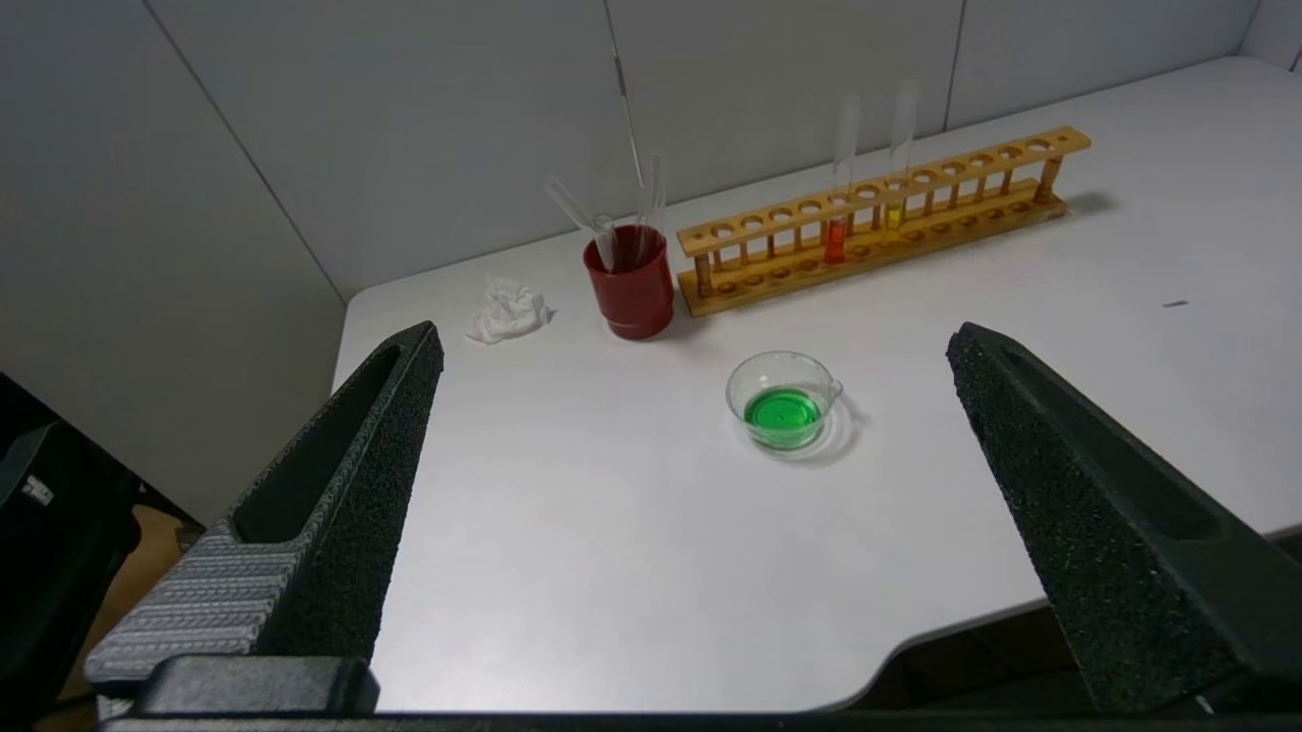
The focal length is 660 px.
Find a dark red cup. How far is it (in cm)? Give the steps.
Location: (635, 293)
Endpoints: (617, 228), (652, 335)
Size in pixels = sqrt((652 - 617)**2 + (335 - 228)**2) = 113 px
True size ~ 11.2 cm
Distance from the camera = focal length * true size / size in pixels = 660 * 11.2 / 113 = 65.4 cm
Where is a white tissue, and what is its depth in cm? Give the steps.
Location: (513, 316)
Endpoints: (504, 338), (523, 286)
Size in pixels = sqrt((523 - 504)**2 + (338 - 286)**2) = 55 px
True size ~ 6.0 cm
Distance from the camera = focal length * true size / size in pixels = 660 * 6.0 / 55 = 72.0 cm
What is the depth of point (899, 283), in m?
0.648
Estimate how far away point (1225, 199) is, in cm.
64.3
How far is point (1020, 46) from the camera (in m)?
0.768
